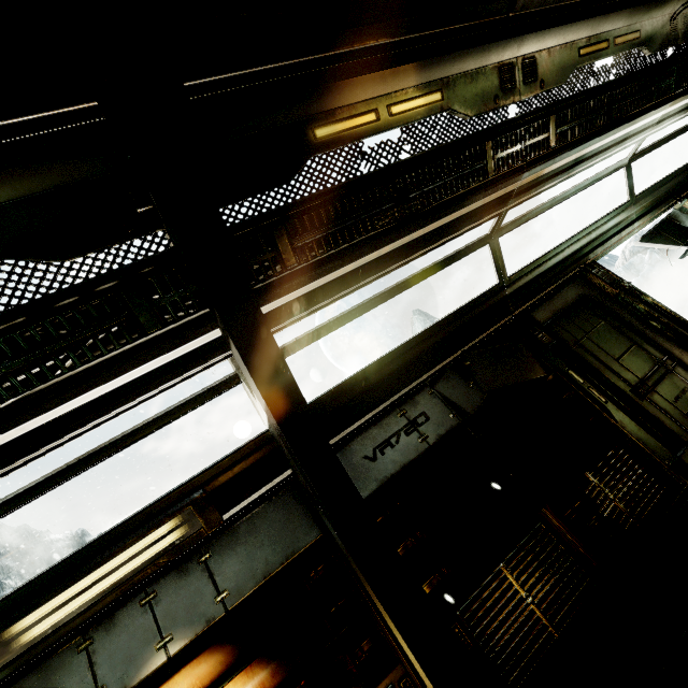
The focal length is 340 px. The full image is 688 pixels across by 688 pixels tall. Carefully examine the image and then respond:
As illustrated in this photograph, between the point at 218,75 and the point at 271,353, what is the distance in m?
1.88

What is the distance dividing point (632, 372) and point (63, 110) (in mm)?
6442

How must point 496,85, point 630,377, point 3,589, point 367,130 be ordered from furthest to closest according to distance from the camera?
point 3,589
point 630,377
point 496,85
point 367,130

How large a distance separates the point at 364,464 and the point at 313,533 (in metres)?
0.87

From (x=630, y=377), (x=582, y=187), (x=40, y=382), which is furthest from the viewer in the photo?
(x=582, y=187)

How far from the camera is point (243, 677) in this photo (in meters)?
2.95

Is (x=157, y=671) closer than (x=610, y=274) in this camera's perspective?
Yes

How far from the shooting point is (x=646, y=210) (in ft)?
21.1

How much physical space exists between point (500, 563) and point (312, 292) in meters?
3.22

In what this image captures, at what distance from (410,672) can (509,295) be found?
14.6ft

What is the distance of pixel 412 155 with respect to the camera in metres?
3.21

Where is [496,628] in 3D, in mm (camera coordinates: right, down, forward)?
(1435, 2683, 3246)

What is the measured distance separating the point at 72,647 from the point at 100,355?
266cm

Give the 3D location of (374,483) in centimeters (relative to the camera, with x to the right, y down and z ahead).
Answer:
(33, 152, 374)

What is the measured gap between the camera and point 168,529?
314 centimetres

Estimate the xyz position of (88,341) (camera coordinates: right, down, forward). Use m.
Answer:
(-1.67, -0.02, 2.25)

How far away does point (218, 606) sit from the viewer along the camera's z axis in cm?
310

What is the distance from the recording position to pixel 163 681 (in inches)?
115

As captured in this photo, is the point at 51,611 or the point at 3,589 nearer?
the point at 51,611

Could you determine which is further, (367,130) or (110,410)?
(367,130)

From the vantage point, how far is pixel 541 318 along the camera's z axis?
16.8 ft

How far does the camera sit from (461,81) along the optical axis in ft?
10.5

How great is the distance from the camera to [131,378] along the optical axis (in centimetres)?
251
